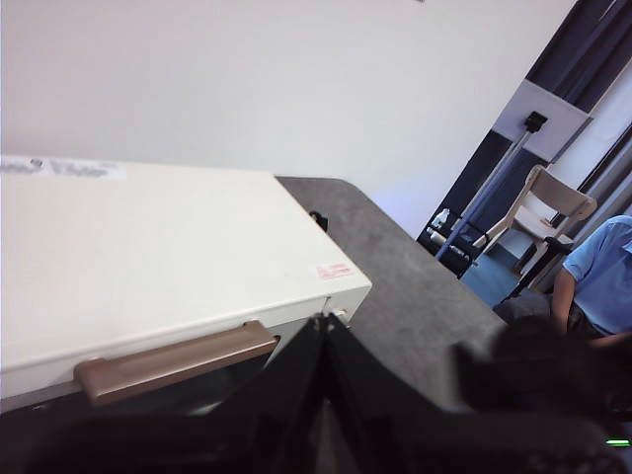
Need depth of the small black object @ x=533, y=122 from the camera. 66 inches.
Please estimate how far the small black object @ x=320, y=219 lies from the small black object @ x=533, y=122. 46 inches.
